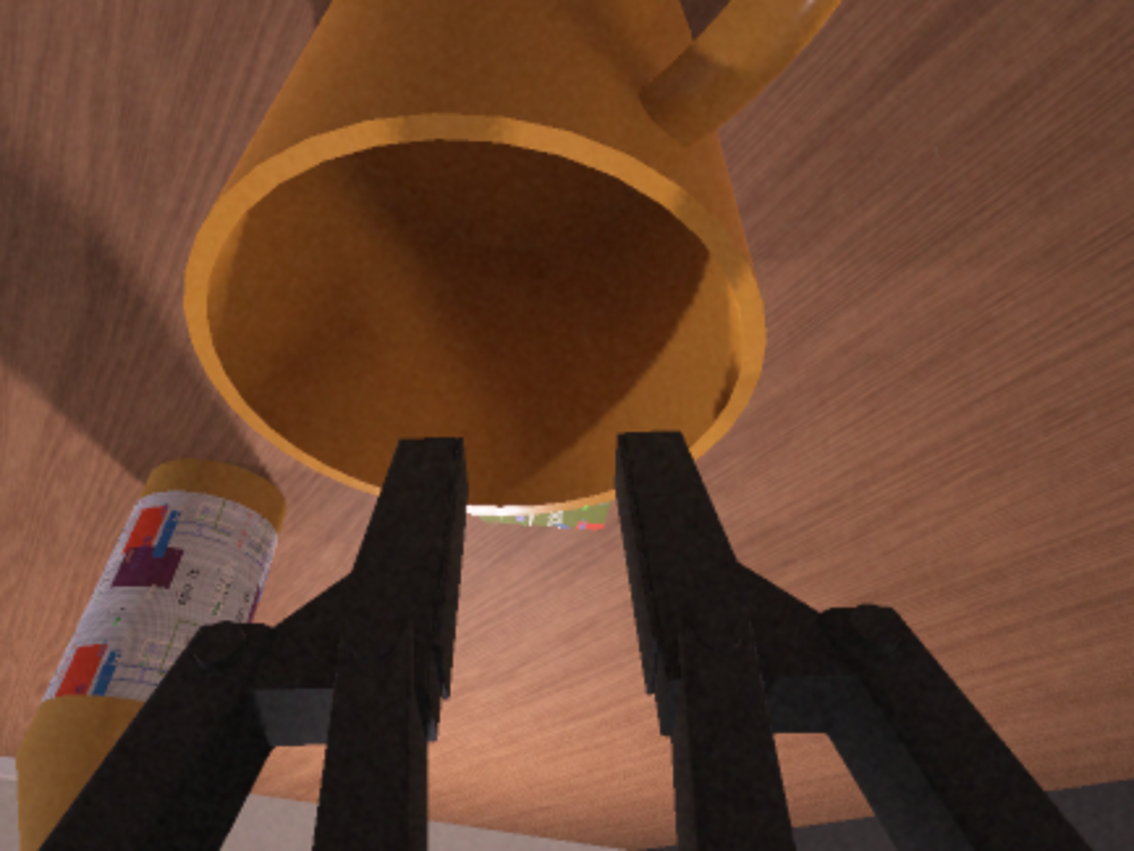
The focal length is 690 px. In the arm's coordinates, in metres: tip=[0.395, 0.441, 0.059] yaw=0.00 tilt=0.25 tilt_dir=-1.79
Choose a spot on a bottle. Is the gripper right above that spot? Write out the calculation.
Bottle: pixel (145, 619)
Going straight down, the gripper lands at: (552, 131)
Error right in the picture ≈ -0.137 m
Error up in the picture ≈ -0.144 m
Picture right, in the arm's axes = (cos(yaw), sin(yaw)) = (cos(0.00), sin(0.00)) = (1.000, 0.000)
Picture up, in the arm's axes = (-sin(yaw), cos(yaw)) = (0.000, 1.000)
Move = error right × picture right + error up × picture up = -0.137 × (1.000, 0.000) + (-0.144) × (0.000, 1.000) = (-0.137, -0.144) m
Goal = tip + move = (0.395, 0.441) + (-0.137, -0.144) = (0.258, 0.297) m
Distance to move = √((-0.137)² + (-0.144)²) = 0.199 m
Lined up (within 0.02 m)? 0.199 ≥ 0.02, so no
